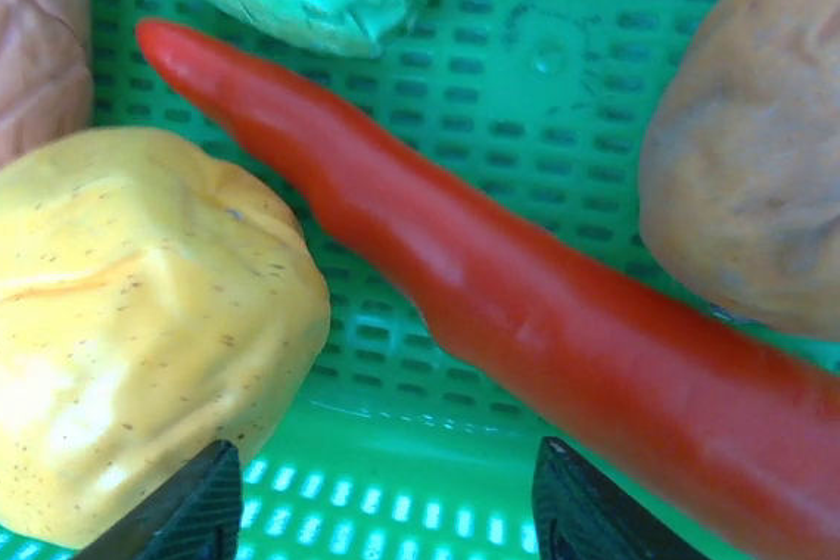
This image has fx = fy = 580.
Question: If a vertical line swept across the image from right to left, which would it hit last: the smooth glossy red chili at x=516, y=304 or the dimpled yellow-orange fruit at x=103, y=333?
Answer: the dimpled yellow-orange fruit

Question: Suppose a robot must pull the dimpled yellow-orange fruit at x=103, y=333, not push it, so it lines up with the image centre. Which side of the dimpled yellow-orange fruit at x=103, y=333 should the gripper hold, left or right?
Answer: right

